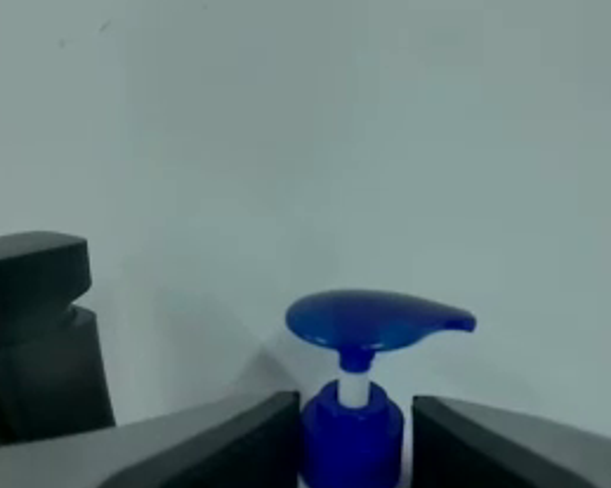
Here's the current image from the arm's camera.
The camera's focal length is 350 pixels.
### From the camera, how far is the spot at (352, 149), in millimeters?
124 millimeters

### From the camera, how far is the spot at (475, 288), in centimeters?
12.0 centimeters

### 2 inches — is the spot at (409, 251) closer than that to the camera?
no

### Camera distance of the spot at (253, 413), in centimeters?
9.4 centimeters

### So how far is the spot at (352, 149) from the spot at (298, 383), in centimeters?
9.8 centimeters

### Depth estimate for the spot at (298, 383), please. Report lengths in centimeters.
14.7 centimeters

